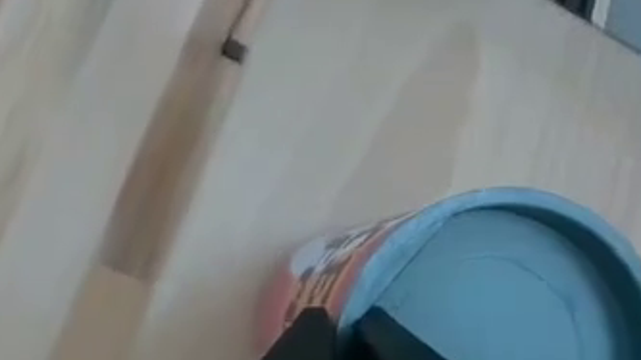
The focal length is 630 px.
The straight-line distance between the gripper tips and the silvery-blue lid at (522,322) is 1.6 in.
